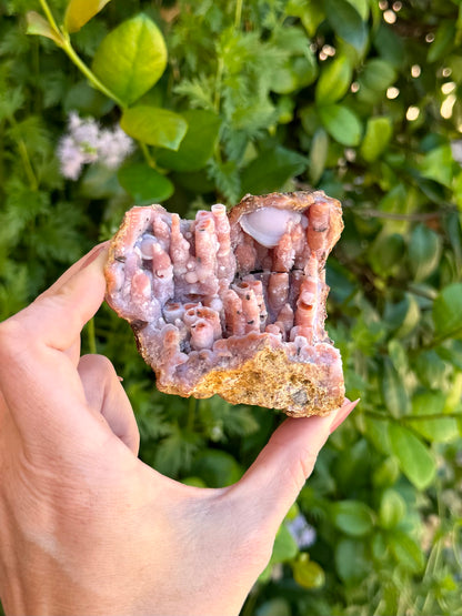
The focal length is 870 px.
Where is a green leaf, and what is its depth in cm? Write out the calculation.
Pixel: (131, 58)
Edge pixels: (117, 96), (148, 17)
Apparent size = √((148 − 117)² + (96 − 17)²) = 85 px
Real size ≈ 4.1 cm
Distance from the camera = focal length × real size / apparent size = 870 × 4.1 / 85 = 42.0 cm
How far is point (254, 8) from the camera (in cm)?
46.8
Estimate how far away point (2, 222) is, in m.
0.467
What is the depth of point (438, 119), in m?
0.585
